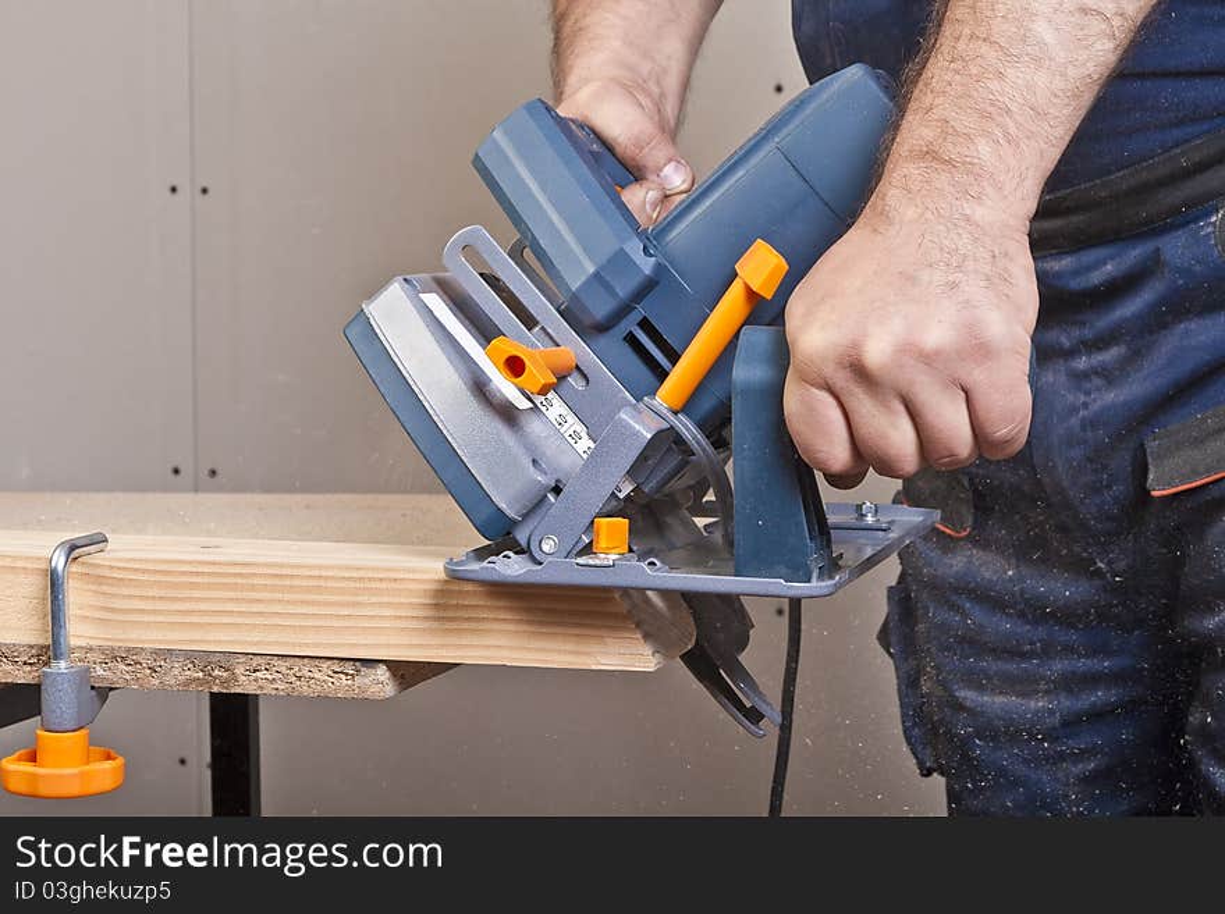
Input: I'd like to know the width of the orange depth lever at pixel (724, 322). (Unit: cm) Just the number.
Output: 1.6
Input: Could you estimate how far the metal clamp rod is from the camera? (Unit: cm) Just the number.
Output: 106.1
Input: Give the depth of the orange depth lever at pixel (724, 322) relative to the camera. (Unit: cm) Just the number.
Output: 105.6
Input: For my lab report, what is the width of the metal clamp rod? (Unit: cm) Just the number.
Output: 0.9
